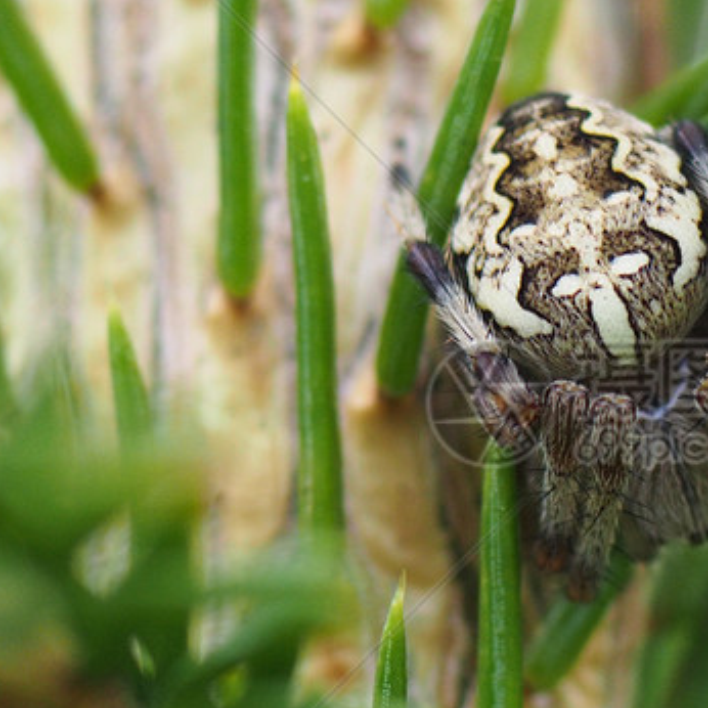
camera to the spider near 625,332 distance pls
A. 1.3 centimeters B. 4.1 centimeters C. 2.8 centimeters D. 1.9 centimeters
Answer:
B. 4.1 centimeters
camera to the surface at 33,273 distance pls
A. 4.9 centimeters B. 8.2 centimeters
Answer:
A. 4.9 centimeters
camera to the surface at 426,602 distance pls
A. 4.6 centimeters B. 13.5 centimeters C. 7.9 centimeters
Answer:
A. 4.6 centimeters
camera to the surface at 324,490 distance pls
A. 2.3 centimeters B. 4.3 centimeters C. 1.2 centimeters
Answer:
B. 4.3 centimeters
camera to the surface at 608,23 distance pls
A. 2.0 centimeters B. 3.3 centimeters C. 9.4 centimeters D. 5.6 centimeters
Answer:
D. 5.6 centimeters
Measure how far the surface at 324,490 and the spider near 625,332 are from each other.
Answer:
0.8 centimeters
